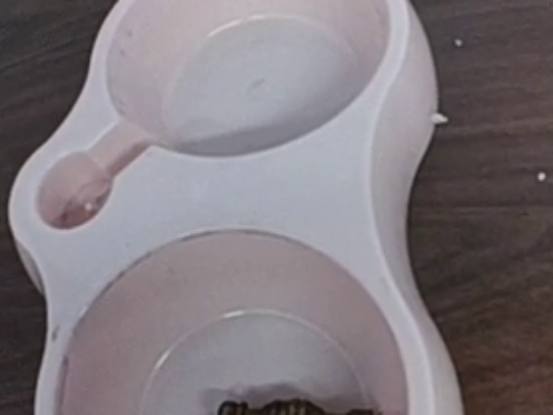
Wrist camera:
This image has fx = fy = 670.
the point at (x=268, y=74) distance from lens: 316mm
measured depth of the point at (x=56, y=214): 261mm
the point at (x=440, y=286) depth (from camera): 264mm
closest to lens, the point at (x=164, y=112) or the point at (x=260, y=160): The point at (x=260, y=160)
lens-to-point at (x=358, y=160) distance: 237mm
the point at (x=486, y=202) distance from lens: 277mm
